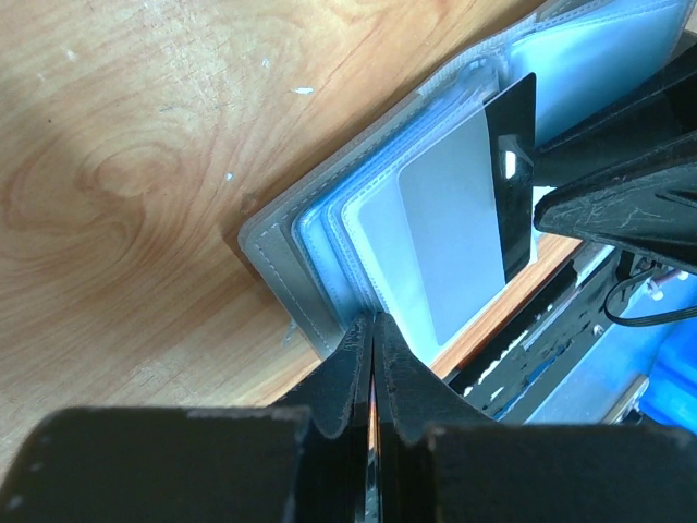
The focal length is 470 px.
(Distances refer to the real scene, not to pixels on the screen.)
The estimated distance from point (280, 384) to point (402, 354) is 5.9 cm.
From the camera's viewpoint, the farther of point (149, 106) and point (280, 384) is point (280, 384).
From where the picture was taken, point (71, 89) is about 7.9 cm away.
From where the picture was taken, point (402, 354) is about 10.4 cm away.
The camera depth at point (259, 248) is 11.3 cm.
